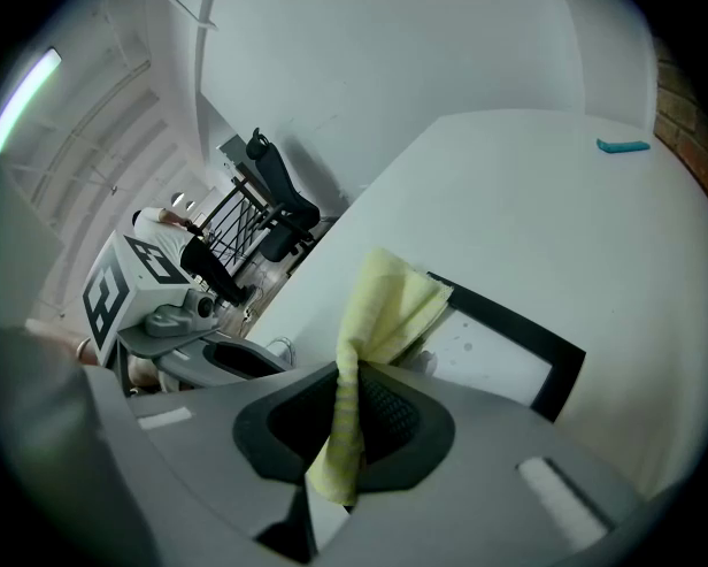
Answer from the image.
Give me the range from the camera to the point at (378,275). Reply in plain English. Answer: Close to 0.122m.
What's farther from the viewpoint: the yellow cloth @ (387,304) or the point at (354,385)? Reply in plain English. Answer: That's the yellow cloth @ (387,304).
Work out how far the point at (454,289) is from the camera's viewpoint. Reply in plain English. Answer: That's 0.108m.
